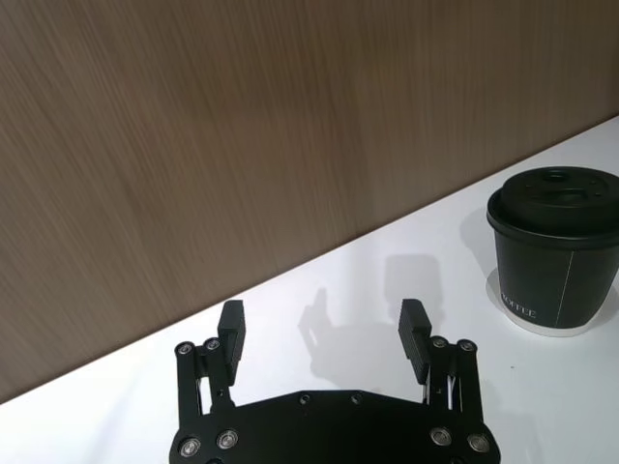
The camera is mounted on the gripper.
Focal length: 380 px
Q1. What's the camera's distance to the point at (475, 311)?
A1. Roughly 318 millimeters

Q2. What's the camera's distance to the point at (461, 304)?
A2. Roughly 328 millimeters

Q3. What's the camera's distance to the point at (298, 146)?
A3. Roughly 382 millimeters

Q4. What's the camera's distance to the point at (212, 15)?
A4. Roughly 305 millimeters

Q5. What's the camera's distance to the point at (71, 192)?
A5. Roughly 306 millimeters

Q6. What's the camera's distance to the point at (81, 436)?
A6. Roughly 297 millimeters

